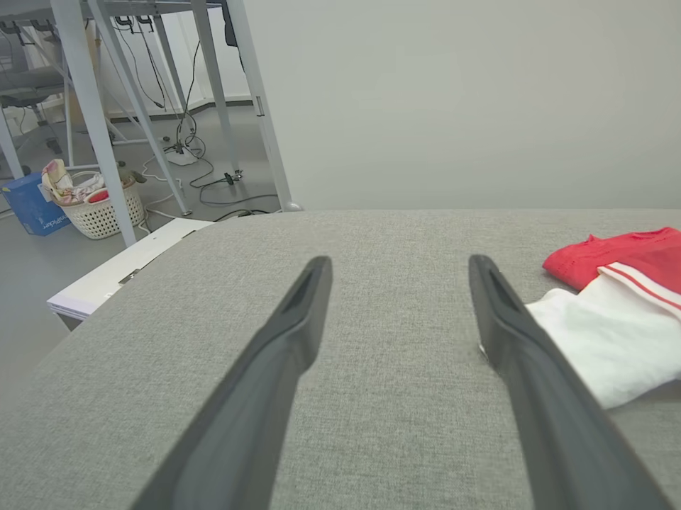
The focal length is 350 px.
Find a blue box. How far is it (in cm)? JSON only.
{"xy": [31, 205], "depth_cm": 116.7}
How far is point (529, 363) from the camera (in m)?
0.070
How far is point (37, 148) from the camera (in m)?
1.944
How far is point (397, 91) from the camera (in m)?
0.561
